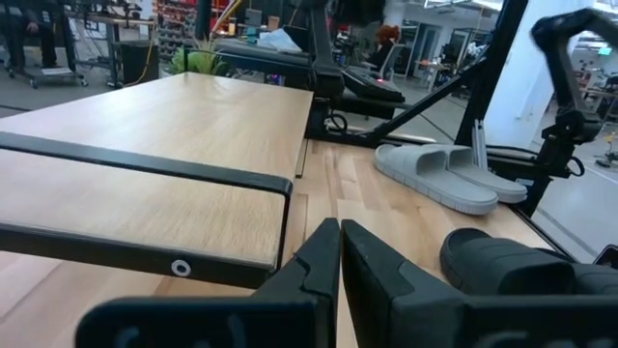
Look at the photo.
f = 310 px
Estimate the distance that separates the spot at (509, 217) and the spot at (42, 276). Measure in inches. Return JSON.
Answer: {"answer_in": 22.0}
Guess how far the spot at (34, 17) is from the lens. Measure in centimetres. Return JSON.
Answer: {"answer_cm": 311.6}
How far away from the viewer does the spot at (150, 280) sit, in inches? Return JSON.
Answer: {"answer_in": 9.4}
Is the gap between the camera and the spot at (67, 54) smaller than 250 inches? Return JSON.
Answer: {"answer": true}
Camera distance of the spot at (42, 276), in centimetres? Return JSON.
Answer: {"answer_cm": 22.6}
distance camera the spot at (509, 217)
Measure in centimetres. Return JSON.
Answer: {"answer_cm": 47.7}
